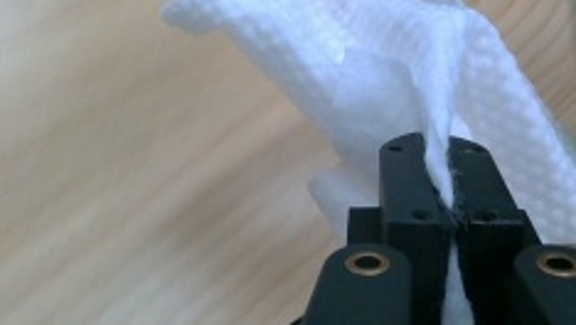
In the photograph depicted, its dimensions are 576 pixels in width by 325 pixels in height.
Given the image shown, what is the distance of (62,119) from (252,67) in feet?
0.218

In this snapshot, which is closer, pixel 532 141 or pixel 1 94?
pixel 532 141

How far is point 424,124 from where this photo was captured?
0.384 feet

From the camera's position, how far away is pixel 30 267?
0.506 feet

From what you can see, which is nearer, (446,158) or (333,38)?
(446,158)

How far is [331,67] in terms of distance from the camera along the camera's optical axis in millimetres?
141

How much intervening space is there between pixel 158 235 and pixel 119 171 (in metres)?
0.025

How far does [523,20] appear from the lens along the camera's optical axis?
10.11 inches

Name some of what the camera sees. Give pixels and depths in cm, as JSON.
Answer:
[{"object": "white embossed wipe", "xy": [397, 35], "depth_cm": 12.9}, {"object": "wood-grain table", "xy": [40, 183], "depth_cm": 16.9}]

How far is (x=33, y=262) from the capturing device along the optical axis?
6.10 inches

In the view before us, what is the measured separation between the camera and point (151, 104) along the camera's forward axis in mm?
192

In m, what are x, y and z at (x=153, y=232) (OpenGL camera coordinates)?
(-0.038, -0.021, -0.164)

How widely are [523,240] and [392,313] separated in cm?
2.9

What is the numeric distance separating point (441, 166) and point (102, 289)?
4.01 inches

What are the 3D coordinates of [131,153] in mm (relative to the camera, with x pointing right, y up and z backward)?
(-48, 3, -179)

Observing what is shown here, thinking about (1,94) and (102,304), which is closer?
(102,304)

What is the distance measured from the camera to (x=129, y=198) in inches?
6.69

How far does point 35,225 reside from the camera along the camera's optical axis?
0.529ft
